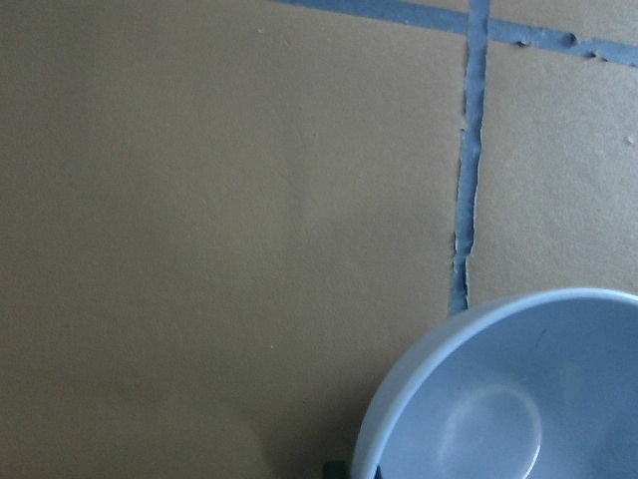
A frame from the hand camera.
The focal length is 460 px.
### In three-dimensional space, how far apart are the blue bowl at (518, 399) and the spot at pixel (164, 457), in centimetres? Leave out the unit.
13.7

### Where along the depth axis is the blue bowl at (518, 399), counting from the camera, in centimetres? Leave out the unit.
18.4

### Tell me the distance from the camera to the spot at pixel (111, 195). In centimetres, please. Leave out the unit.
17.0

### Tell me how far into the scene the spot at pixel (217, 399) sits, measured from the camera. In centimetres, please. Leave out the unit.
17.4

